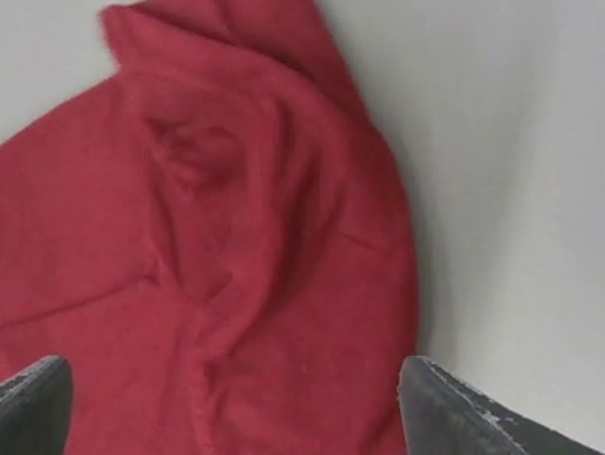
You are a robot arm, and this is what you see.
Operator: If you measured from the camera, would the spot at pixel (x=100, y=305) or the spot at pixel (x=473, y=230) be closer?
Robot: That's the spot at pixel (x=473, y=230).
Operator: what is distance between the spot at pixel (x=33, y=144) and the dark maroon t-shirt near (x=169, y=301)
Answer in centimetres. No need to be exact.
Robot: 12 centimetres or so.
Operator: Distance from camera to the dark maroon t-shirt near (x=169, y=301): does it exceed 70 centimetres? Write 1 for yes and 0 for no.
Robot: 0
Operator: Which is nearer to the camera, would you say: the spot at pixel (x=33, y=144) or the spot at pixel (x=595, y=128)?
Robot: Looks like the spot at pixel (x=595, y=128).
Operator: How far into the scene is the spot at pixel (x=604, y=247), counting from the camera (centimetres)? No need to be exact.
Robot: It's roughly 28 centimetres from the lens.
Operator: depth of the spot at pixel (x=278, y=397)
Answer in centimetres. No need to be exact.
Robot: 31 centimetres, roughly.
